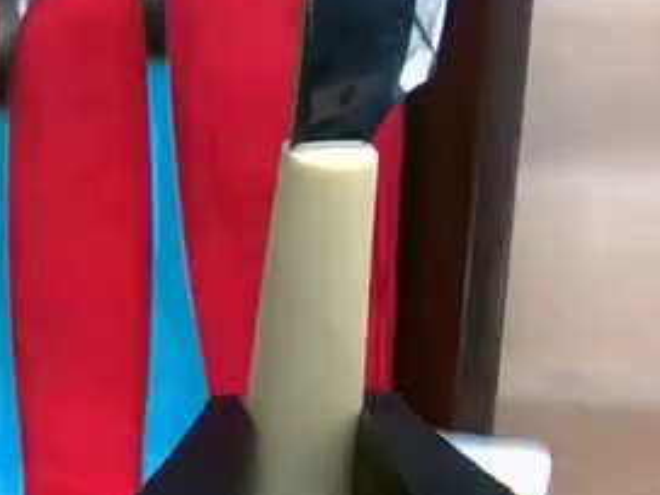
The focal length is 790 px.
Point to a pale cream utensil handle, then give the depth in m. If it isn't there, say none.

(306,377), 0.100 m

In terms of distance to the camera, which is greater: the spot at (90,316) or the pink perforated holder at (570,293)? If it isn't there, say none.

none

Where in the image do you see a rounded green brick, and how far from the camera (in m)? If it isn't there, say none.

none

